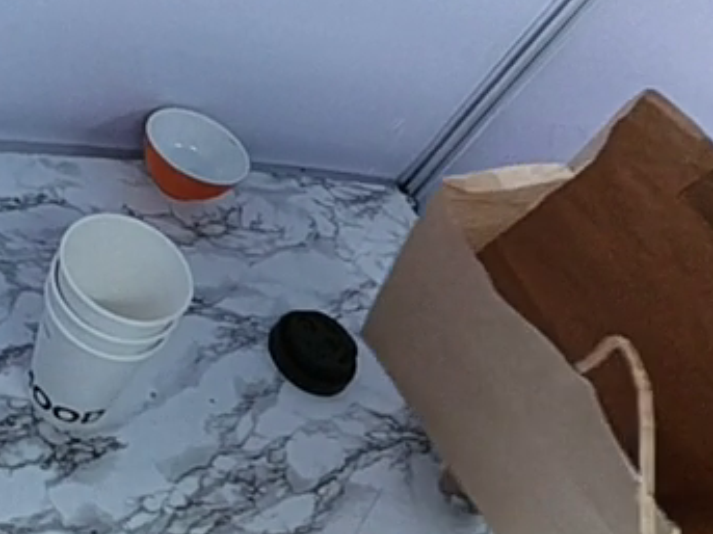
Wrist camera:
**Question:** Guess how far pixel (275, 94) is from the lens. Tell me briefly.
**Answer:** Along the camera's viewing axis, pixel (275, 94) is 80 cm out.

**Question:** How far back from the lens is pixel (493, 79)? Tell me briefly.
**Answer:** From the lens, pixel (493, 79) is about 97 cm away.

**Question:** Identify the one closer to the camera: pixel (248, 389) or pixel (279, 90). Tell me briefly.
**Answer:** Of the two, pixel (248, 389) and pixel (279, 90), the one nearest the camera is pixel (248, 389).

